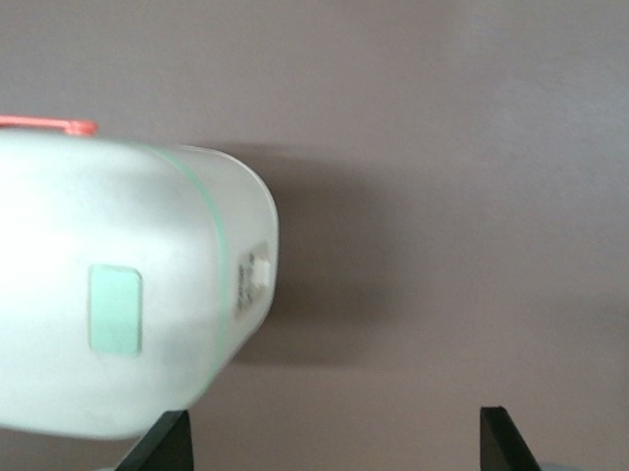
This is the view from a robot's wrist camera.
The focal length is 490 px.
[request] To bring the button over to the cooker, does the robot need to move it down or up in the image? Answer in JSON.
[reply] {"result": "up"}
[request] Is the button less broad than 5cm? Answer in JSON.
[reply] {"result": true}
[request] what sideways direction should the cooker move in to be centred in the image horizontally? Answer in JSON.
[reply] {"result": "right"}
